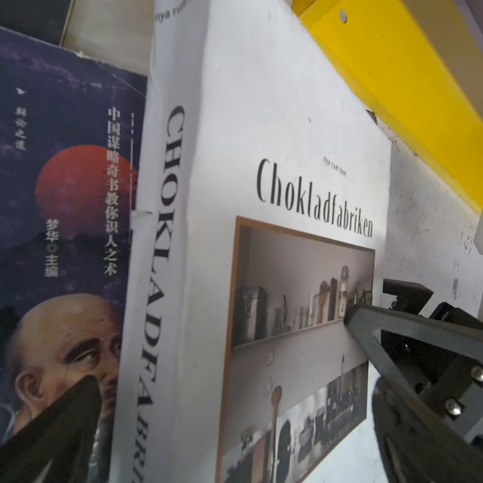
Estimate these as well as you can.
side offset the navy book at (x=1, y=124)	3 in left
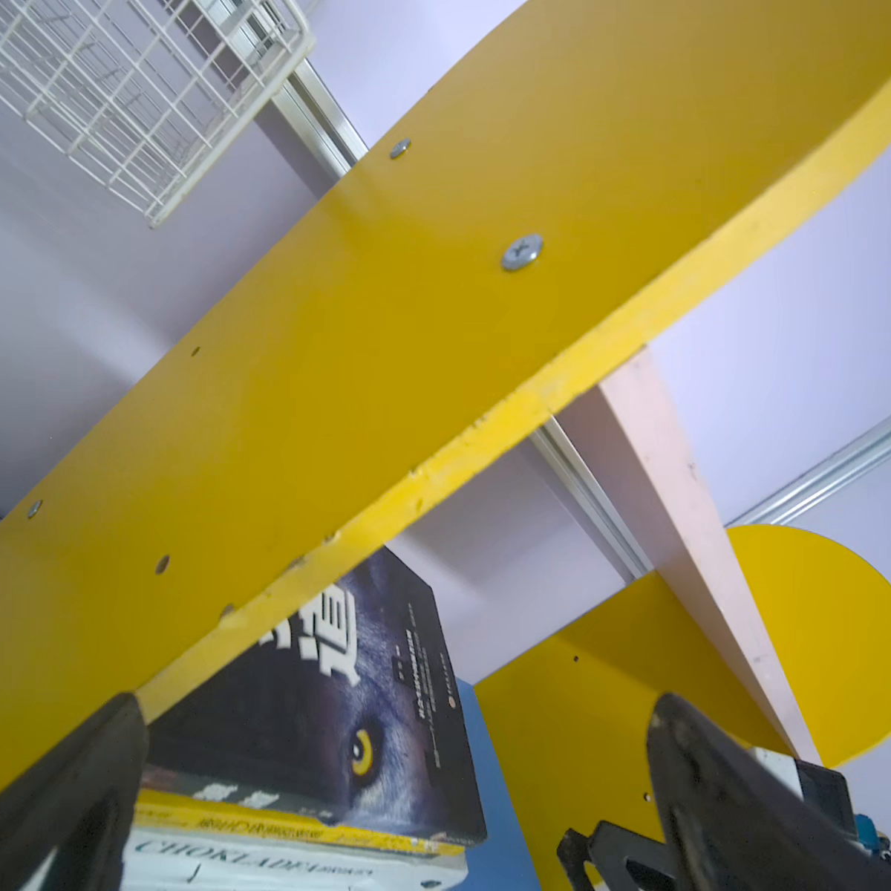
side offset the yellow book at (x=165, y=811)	3 in left
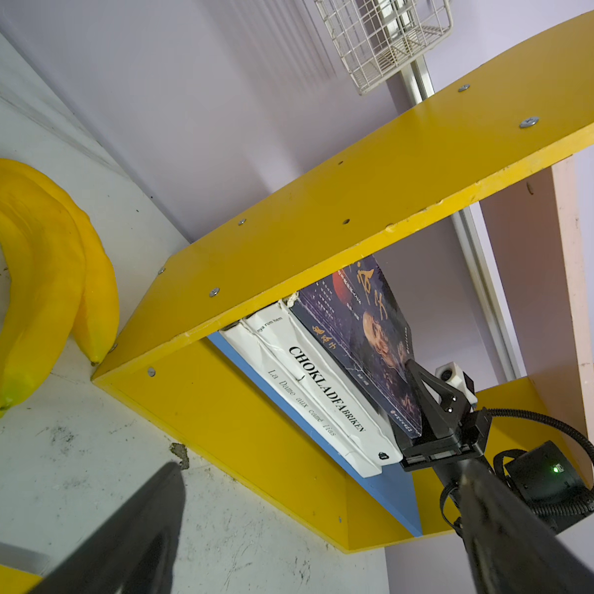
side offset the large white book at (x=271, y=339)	2 in left
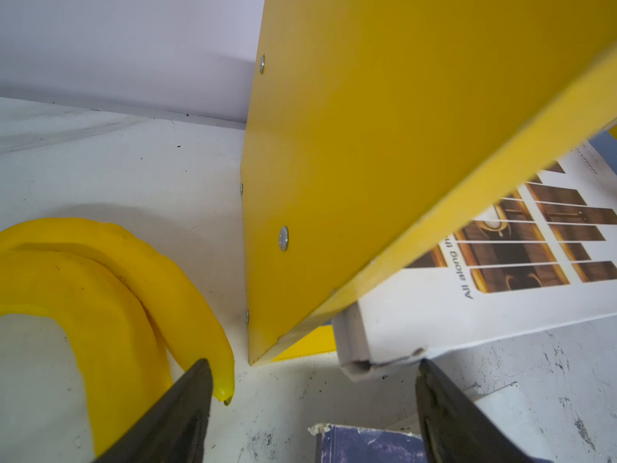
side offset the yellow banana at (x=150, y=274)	4 in left
